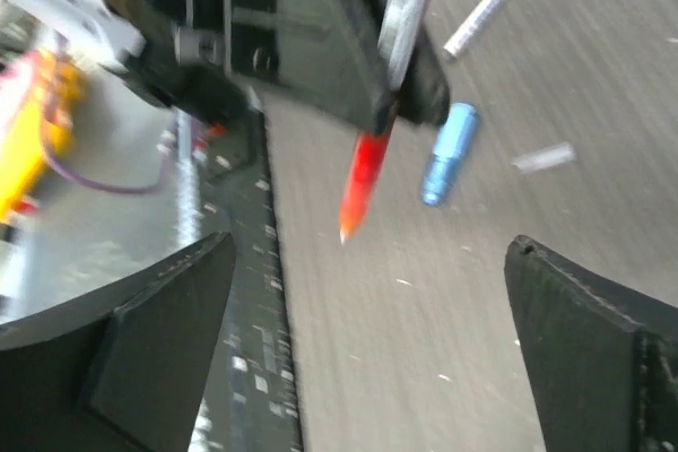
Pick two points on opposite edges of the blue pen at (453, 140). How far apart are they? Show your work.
True span: about 8.8 cm
Endpoints: (427, 203), (469, 104)
Span in the image = sqrt((469 - 427)^2 + (203 - 104)^2) = 108 px
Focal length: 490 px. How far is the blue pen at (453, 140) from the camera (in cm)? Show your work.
Distance from the camera = focal length * true span / span in the image = 490 * 8.8 / 108 = 39.9 cm
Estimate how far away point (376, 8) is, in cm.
13.5
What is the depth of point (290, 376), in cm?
41.1
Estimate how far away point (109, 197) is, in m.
0.659
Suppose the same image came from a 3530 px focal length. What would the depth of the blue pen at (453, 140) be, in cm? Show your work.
Distance from the camera = focal length * true span / span in the image = 3530 * 8.8 / 108 = 287.6 cm
